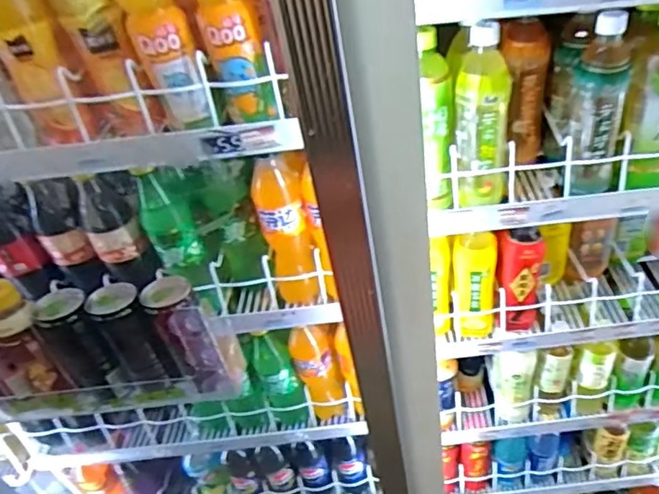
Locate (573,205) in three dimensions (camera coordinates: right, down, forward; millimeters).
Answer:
(323, -53, 692)

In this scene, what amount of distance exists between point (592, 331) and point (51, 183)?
800mm

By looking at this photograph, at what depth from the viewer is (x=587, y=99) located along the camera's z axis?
0.643m

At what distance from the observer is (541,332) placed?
33.41 inches

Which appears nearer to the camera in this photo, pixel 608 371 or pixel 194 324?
pixel 194 324

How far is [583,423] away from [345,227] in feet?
2.482

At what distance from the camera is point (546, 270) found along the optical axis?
90.9 centimetres

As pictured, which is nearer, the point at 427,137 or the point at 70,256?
the point at 427,137

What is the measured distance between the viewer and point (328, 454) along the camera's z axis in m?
1.079

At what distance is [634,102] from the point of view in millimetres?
651

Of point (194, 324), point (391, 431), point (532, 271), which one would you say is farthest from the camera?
point (532, 271)

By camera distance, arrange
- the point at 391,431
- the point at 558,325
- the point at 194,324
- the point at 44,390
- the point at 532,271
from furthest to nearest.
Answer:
the point at 44,390
the point at 558,325
the point at 532,271
the point at 391,431
the point at 194,324

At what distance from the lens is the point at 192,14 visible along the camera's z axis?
66.0 centimetres

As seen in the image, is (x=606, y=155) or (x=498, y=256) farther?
(x=498, y=256)

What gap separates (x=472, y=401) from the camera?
1.072 metres

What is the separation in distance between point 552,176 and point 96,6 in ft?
2.011

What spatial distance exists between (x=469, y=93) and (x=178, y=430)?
81.4 centimetres

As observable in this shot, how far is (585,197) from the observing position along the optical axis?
681mm

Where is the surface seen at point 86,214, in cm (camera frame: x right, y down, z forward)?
(-30.4, -3.2, 78.7)

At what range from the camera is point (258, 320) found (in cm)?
80.5

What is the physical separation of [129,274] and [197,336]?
0.750 feet

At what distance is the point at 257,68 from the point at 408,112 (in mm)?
222

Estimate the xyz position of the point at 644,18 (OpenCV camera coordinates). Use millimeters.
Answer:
(392, -279, 670)
